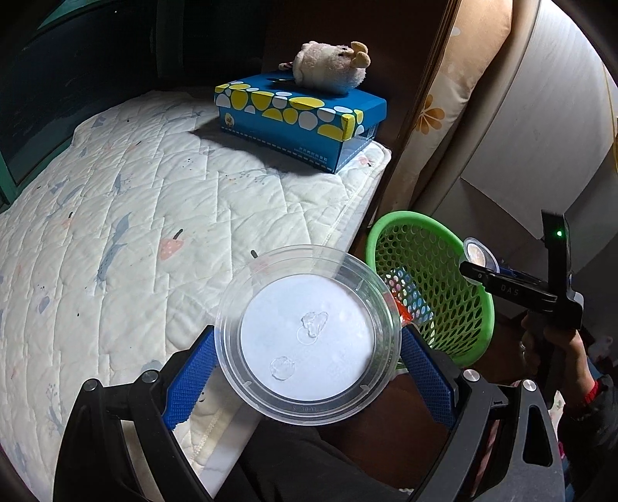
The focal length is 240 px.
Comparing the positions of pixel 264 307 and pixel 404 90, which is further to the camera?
pixel 404 90

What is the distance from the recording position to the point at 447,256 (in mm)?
410

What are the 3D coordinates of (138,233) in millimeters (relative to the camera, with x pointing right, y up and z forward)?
(-186, 33, 211)

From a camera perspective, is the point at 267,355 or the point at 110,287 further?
the point at 110,287

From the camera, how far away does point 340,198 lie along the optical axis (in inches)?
10.77

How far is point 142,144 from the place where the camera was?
1.010 feet

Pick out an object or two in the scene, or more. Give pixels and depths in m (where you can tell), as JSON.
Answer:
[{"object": "blue tissue box", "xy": [302, 116], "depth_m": 0.243}, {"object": "quilted bed", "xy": [154, 200], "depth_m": 0.239}, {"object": "shallow round clear container", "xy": [306, 333]}, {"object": "plush toy", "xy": [332, 68], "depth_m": 0.223}, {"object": "green mesh basket", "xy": [428, 285]}]

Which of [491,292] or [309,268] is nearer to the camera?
[309,268]

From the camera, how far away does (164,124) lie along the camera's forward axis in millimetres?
351

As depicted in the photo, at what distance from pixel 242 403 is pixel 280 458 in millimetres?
142

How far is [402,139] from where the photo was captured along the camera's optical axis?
1.223 ft

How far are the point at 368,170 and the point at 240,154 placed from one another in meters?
0.183

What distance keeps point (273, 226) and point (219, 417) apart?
7.10 inches

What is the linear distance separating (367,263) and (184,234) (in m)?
0.214

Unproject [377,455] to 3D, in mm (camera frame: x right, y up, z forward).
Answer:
(227, -627, 561)

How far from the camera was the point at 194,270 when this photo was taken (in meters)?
0.198

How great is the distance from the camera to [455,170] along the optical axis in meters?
0.577

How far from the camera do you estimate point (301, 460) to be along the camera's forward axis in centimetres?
21.0
